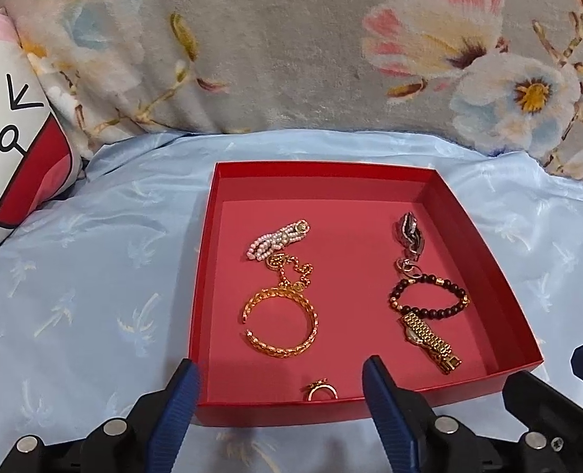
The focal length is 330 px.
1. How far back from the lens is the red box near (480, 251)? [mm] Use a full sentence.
Seen from the camera, the red box near (480, 251) lies at a depth of 261 mm.
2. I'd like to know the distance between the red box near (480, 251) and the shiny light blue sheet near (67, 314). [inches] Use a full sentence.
distance from the red box near (480, 251) to the shiny light blue sheet near (67, 314) is roughly 14.7 in
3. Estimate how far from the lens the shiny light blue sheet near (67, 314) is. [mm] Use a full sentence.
The distance between the lens and the shiny light blue sheet near (67, 314) is 231 mm.
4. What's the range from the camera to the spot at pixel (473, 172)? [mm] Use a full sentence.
From the viewpoint of this photo, the spot at pixel (473, 172) is 374 mm away.
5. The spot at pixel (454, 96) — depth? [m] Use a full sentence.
The spot at pixel (454, 96) lies at roughly 0.384 m from the camera.
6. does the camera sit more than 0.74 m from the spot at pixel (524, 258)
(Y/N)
N
